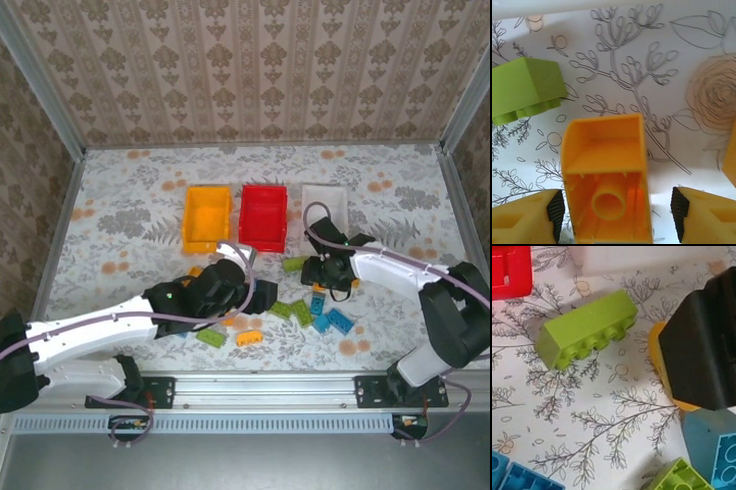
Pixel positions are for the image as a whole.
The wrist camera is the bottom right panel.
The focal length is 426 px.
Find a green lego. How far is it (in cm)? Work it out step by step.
Location: (587, 328)
Endpoints: (538, 355), (634, 302)
Apparent span = sqrt((634 - 538)^2 + (355 - 302)^2) = 110 px
Actual span: about 7.2 cm
Distance = focal length * actual span / apparent span = 426 * 7.2 / 110 = 27.9 cm
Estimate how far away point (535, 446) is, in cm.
25.4
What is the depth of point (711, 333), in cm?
20.8
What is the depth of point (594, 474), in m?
0.261
